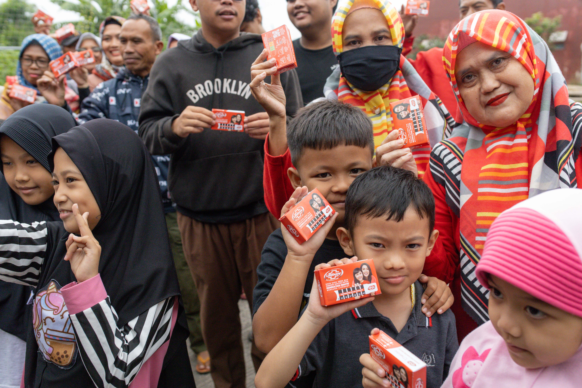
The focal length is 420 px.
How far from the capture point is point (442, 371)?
1.60 m

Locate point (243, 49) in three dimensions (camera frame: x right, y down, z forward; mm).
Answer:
(-363, -1105, 3191)

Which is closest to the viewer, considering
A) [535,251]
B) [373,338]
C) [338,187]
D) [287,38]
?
[535,251]

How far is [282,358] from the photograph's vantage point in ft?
4.69

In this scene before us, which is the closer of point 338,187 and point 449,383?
point 449,383

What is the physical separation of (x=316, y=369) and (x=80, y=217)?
119 cm

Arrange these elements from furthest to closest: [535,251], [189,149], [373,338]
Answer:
[189,149]
[373,338]
[535,251]

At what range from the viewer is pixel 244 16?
14.8ft

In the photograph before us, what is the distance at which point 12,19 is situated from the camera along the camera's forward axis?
11.8 m

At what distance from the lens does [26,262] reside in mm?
1966

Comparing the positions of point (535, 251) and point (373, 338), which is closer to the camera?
point (535, 251)

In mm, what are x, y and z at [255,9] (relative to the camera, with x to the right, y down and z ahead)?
(-406, -2101, 4773)

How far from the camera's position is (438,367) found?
63.1 inches

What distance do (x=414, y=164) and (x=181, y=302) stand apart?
4.64 feet

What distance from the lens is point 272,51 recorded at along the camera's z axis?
223cm

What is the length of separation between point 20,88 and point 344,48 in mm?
3334

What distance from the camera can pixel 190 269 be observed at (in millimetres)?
3324

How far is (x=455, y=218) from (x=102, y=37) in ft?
18.4

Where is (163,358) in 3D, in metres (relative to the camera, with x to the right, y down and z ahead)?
(-0.65, 0.83, 2.12)

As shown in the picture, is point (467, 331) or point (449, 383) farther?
point (467, 331)

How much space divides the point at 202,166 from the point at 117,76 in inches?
78.4

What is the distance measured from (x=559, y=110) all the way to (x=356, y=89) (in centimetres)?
117

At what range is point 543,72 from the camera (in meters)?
1.93
